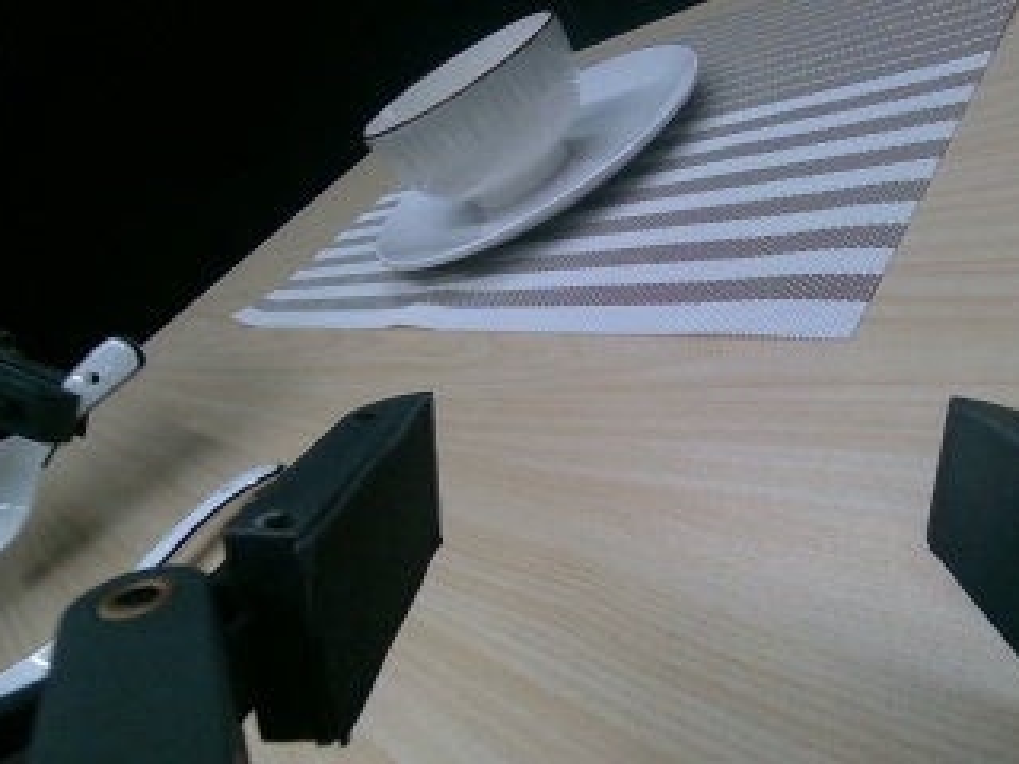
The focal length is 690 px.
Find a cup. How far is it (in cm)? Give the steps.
Pixel: (466, 135)
Endpoints: (404, 182), (576, 68)
Size in pixels = sqrt((576 - 404)^2 + (182 - 68)^2) = 206 px
Physical size: about 10.0 cm
Depth = focal length * physical size / size in pixels = 690 * 10.0 / 206 = 33.5 cm
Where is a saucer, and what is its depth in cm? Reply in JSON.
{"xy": [437, 230], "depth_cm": 38.7}
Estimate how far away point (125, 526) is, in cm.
32.2
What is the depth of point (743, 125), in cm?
30.5
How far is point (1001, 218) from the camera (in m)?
0.182
